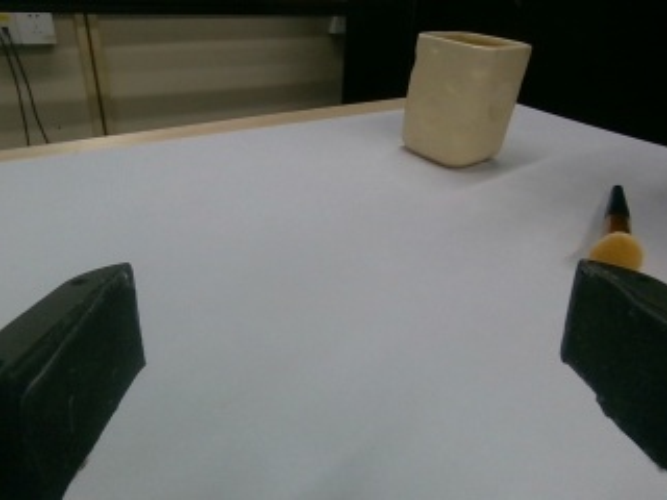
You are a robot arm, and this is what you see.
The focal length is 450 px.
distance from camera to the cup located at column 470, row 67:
37.6 centimeters
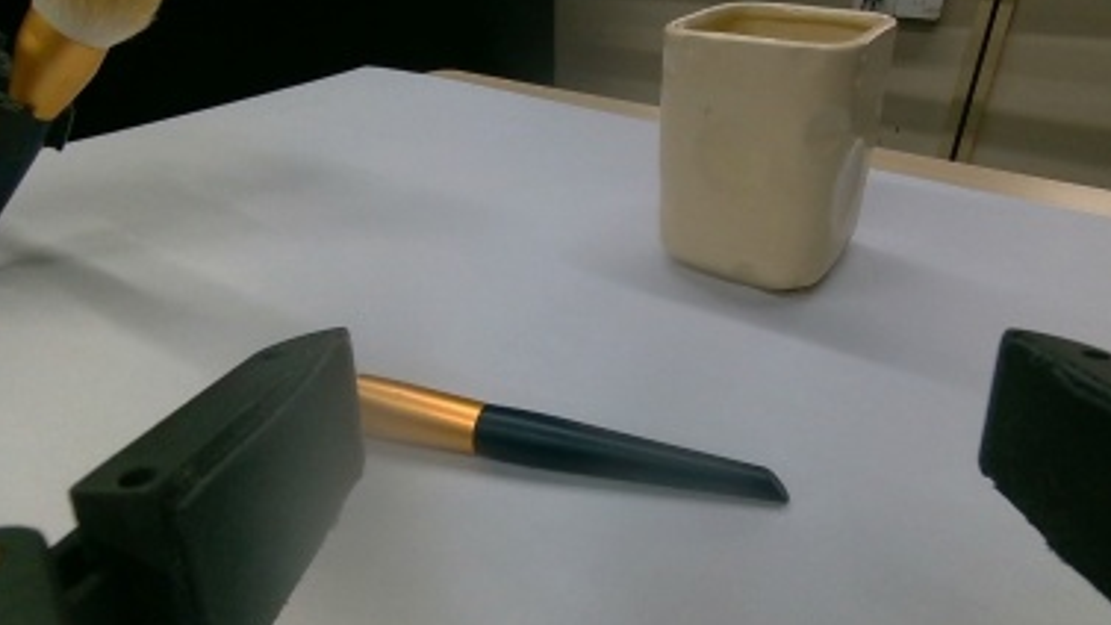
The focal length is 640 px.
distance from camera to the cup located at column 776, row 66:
23.4 centimeters
